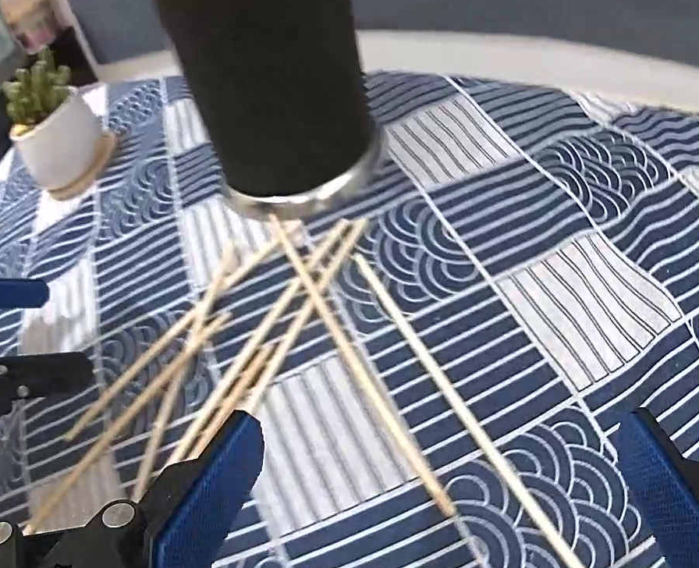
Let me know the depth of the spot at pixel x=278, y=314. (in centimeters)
25.5 centimeters
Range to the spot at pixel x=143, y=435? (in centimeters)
23.1 centimeters
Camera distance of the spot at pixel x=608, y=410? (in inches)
7.4 inches
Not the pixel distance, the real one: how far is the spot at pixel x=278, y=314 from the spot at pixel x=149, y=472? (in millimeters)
109 millimeters
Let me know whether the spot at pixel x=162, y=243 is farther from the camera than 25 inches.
no
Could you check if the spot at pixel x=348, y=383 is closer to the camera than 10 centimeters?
no
